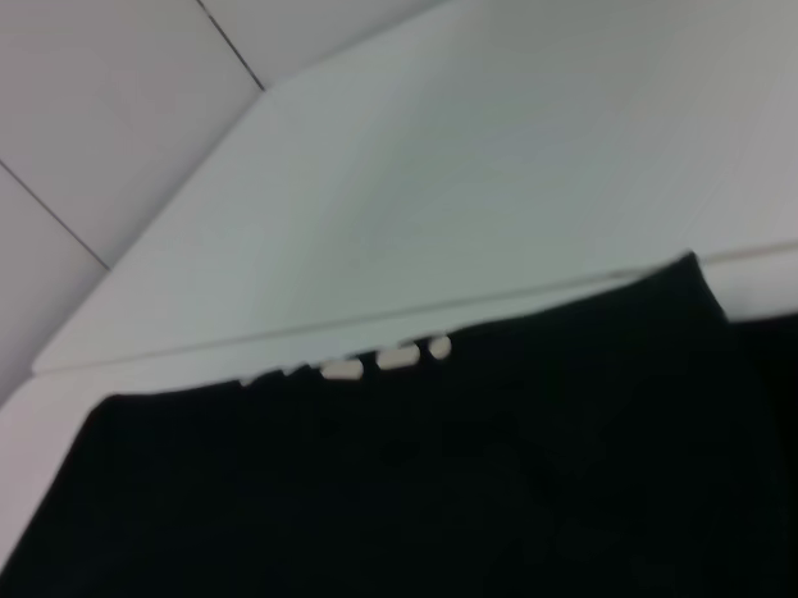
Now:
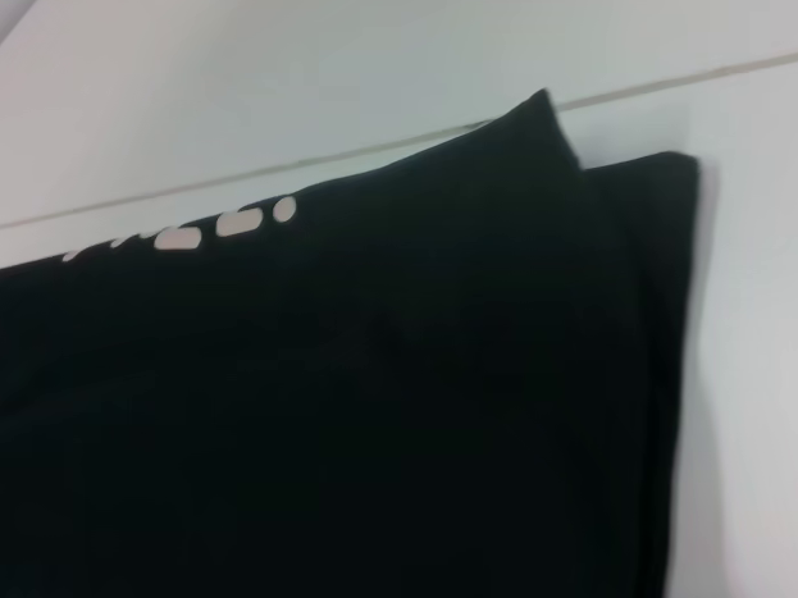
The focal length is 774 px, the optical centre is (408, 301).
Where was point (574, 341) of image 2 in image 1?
[728, 495]
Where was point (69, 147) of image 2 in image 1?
[238, 281]
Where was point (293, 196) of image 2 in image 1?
[448, 336]
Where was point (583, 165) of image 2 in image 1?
[729, 320]
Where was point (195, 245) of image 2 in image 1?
[358, 376]
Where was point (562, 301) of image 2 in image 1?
[714, 454]
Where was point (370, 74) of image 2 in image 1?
[514, 223]
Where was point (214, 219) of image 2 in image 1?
[374, 353]
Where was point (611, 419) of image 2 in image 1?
[769, 578]
